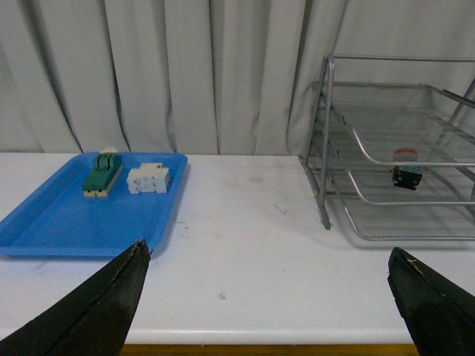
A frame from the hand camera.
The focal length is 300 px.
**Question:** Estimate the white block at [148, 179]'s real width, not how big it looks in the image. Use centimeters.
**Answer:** 8.0 centimeters

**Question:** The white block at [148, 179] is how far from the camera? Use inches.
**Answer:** 22.4 inches

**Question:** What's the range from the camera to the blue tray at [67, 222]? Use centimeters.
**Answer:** 51.6 centimeters

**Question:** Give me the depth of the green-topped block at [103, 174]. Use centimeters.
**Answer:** 58.9 centimeters

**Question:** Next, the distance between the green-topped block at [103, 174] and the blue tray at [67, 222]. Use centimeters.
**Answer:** 11.7 centimeters

